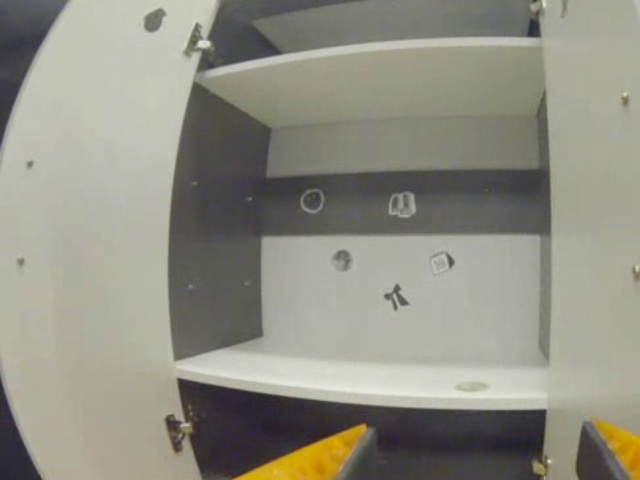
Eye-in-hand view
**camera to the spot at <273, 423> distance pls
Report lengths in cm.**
74 centimeters.

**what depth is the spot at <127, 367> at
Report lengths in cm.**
46 centimeters.

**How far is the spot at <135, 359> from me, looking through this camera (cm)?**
47 centimeters.

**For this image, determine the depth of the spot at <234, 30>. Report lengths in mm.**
595 millimeters.

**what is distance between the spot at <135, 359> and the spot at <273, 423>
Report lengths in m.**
0.38 meters.

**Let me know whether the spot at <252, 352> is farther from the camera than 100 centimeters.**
Nope.

